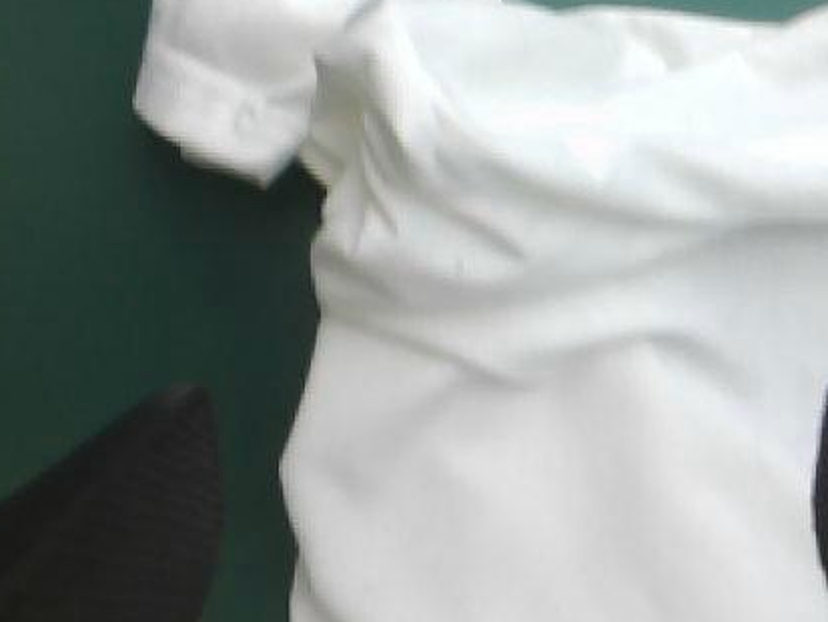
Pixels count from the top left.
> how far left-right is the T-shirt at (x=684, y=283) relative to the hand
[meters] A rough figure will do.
right: 0.05
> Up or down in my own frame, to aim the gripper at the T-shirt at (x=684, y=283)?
down
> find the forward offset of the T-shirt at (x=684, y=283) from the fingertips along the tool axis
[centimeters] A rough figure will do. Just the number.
19
